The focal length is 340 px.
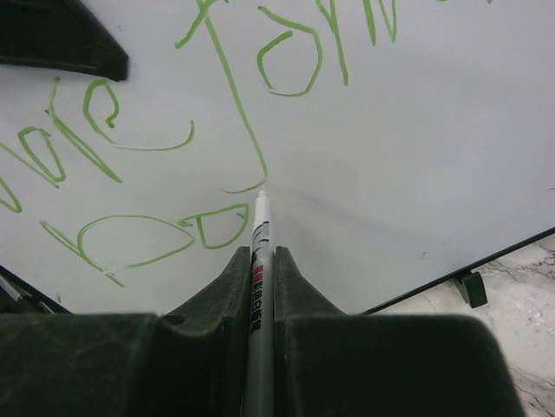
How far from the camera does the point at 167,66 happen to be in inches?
6.48

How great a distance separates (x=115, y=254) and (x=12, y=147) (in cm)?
8.3

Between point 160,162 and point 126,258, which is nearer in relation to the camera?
point 160,162

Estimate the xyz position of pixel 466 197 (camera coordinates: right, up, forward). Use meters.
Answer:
(0.128, 0.009, 0.232)

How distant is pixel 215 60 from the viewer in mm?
166

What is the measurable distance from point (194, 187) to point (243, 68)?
0.241 ft

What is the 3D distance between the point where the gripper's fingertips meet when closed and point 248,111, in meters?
0.080

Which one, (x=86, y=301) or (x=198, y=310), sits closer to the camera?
(x=198, y=310)

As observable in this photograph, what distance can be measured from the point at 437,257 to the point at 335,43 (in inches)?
6.90

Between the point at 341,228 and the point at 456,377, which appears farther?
the point at 341,228

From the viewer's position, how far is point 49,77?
0.161 meters

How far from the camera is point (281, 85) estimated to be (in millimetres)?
177

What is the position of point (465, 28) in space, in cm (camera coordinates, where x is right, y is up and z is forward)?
(9.5, 9.3, 17.3)

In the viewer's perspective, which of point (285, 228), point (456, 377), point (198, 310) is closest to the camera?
point (456, 377)

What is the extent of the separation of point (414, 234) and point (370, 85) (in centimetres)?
11.5

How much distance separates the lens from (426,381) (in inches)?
1.23

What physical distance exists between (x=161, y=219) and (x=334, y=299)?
14.5 centimetres

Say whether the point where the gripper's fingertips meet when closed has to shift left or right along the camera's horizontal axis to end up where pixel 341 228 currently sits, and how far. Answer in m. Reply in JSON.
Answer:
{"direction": "right", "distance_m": 0.048}

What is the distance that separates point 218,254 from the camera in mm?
232

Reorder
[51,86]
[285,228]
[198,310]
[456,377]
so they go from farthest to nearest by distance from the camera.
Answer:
1. [285,228]
2. [51,86]
3. [198,310]
4. [456,377]

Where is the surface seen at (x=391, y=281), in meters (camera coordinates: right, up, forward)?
(0.087, -0.056, 0.266)

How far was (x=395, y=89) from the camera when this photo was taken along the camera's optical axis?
18.5 centimetres

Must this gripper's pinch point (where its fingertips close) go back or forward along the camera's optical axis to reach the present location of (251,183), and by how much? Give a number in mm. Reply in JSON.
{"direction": "forward", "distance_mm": 57}

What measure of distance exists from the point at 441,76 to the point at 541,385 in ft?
0.800

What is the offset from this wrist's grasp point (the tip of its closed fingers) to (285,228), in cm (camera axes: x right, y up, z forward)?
(1.0, 0.8, 7.8)

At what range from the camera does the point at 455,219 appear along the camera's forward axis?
0.241 m

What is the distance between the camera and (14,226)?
20.0 centimetres
